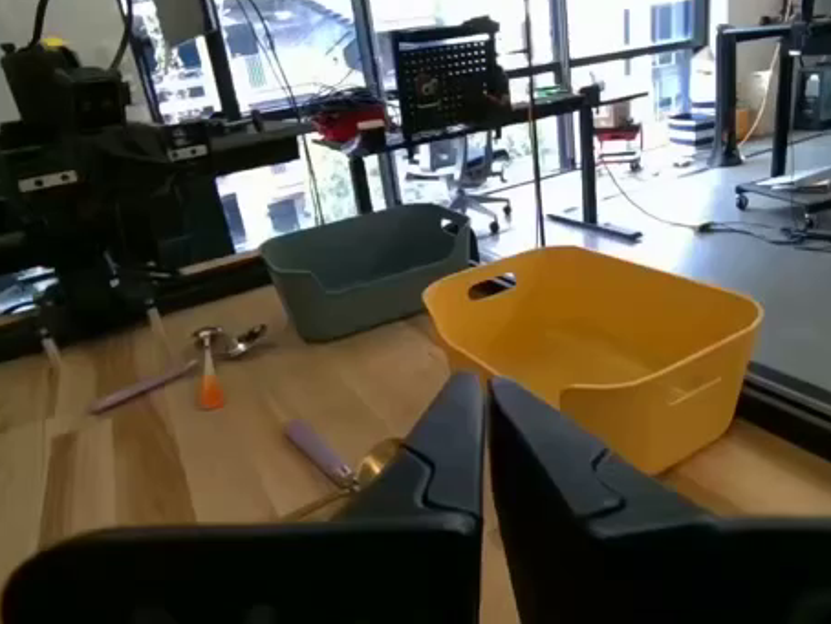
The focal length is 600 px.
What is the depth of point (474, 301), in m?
0.45
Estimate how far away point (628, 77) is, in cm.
466.0
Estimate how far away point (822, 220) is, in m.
3.01
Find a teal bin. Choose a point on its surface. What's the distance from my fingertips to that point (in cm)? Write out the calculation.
Where the fingertips would meet: pixel (498, 395), depth: about 10.9 cm
Teal bin: pixel (357, 266), depth: about 68.6 cm
Ahead = object depth - fingertip depth = 68.6 - 10.9 = 57.7 cm
Right of the fingertips: about -10.6 cm
Down from the fingertips: about -5.2 cm
Straight-line distance = sqrt(ahead^2 + right^2 + down^2) = sqrt(57.7^2 + (-10.6)^2 + (-5.2)^2) = 58.9 cm
